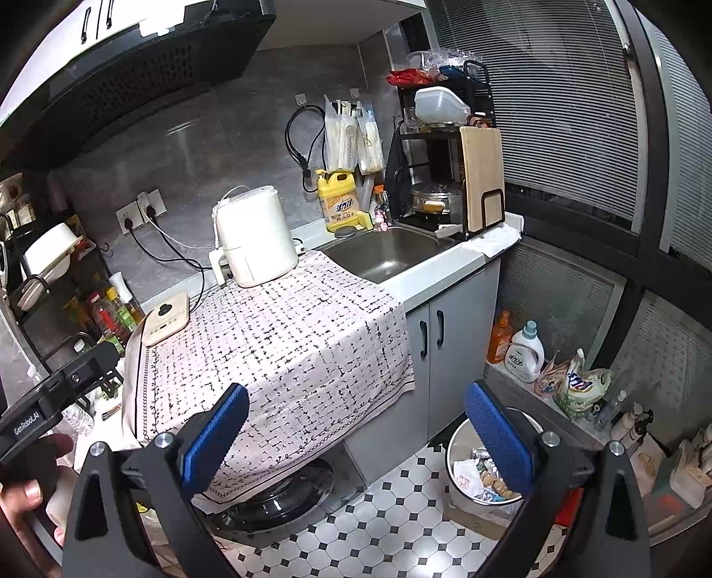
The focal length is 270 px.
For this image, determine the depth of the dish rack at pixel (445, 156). 93.8 centimetres from the camera.
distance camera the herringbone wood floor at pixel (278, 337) I don't see the herringbone wood floor anywhere in the frame.
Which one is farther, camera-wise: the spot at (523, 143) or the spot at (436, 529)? The farther one is the spot at (436, 529).
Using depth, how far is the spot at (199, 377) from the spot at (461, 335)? ~74.4 centimetres
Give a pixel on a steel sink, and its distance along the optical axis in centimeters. (392, 254), 100.8 centimetres
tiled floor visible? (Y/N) Y
